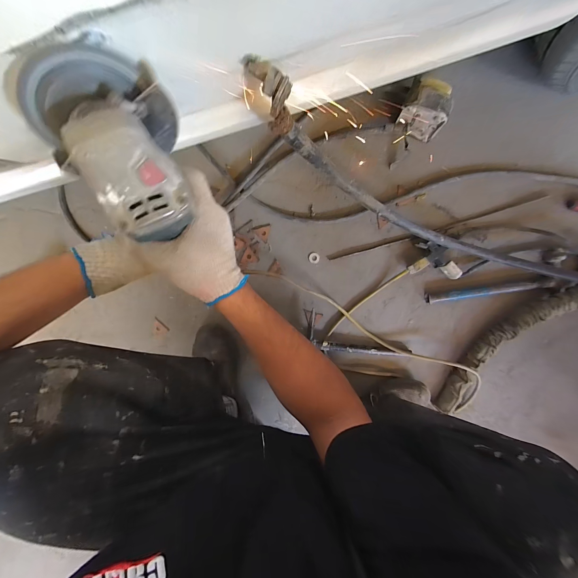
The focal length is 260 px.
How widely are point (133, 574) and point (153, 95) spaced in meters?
0.316

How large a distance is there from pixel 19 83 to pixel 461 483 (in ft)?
1.479

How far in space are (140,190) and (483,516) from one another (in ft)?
1.242

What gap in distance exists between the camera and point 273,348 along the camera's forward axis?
295 mm

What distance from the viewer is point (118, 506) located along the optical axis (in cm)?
23.7

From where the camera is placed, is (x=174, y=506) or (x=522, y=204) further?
(x=522, y=204)

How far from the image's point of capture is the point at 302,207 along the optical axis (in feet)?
1.937

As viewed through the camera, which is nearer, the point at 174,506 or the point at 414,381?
the point at 174,506

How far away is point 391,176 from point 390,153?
0.156ft

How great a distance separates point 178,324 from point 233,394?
0.205m

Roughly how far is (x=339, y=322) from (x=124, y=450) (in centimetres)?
45.9

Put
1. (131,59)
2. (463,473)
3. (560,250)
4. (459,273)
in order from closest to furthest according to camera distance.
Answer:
(131,59)
(463,473)
(459,273)
(560,250)

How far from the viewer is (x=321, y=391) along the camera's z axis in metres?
0.301

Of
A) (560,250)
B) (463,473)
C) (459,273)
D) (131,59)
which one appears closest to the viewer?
(131,59)

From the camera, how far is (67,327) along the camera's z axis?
609mm

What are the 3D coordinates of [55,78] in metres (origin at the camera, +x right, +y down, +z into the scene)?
(-0.153, -0.138, 0.173)

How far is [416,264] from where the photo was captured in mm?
565

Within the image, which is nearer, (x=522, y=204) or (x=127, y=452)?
(x=127, y=452)

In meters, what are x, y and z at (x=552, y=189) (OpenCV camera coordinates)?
(0.592, -0.223, 0.594)

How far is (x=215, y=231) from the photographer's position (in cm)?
25.9

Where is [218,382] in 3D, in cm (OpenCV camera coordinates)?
(-13.8, 18.2, 51.6)

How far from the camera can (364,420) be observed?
0.299m

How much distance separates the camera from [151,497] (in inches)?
10.00
